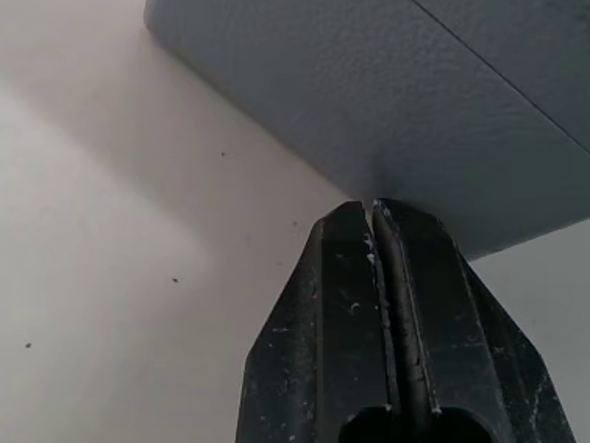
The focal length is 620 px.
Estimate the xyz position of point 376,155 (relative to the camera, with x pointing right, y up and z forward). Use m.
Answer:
(0.012, 0.010, 0.090)

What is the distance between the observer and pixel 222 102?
0.342ft

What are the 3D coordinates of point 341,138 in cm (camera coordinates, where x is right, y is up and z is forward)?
(0.7, 1.3, 9.3)

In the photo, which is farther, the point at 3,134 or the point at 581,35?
the point at 3,134

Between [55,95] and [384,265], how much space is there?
0.057 m

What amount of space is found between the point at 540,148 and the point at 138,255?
0.058m

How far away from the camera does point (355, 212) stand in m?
0.089

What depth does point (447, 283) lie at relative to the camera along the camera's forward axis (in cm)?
7.1

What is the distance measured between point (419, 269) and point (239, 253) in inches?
1.32

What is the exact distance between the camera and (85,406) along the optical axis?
0.084 m

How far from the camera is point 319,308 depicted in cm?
6.9

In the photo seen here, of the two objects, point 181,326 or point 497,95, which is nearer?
point 497,95

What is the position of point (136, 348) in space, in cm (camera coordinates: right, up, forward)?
(-2.2, -1.8, 8.8)

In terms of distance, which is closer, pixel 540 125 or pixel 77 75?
pixel 540 125

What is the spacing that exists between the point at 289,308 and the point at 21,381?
0.038 metres

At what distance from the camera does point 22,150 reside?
9.1cm

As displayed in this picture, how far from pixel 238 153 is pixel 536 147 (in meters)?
0.049

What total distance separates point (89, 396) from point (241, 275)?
0.027 m

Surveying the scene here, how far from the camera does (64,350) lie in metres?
0.085

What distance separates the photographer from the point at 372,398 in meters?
0.058

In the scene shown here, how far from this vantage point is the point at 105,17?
10.1 cm
